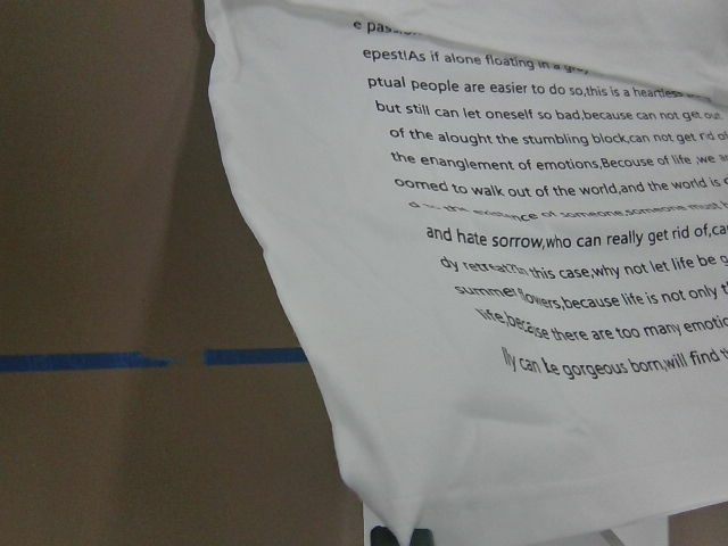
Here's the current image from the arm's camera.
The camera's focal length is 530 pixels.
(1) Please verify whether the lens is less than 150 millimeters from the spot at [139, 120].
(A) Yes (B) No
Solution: (B) No
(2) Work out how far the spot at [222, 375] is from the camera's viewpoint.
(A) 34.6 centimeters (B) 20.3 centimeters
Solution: (A) 34.6 centimeters
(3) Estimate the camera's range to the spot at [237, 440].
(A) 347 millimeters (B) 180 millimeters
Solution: (A) 347 millimeters
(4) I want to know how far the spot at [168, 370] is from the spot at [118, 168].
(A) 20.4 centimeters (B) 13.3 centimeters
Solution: (B) 13.3 centimeters
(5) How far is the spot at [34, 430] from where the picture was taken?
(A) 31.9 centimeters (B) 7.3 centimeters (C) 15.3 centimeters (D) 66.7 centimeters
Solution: (A) 31.9 centimeters
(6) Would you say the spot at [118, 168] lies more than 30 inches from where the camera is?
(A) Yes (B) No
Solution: (B) No
